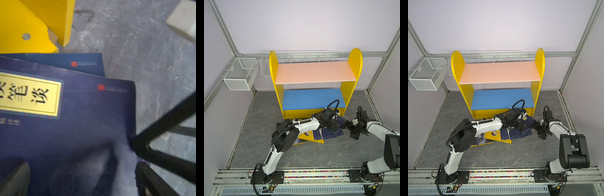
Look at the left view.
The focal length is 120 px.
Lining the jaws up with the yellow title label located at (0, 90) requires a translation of 72 mm left and 44 mm up.
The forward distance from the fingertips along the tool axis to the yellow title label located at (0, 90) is 45 mm.
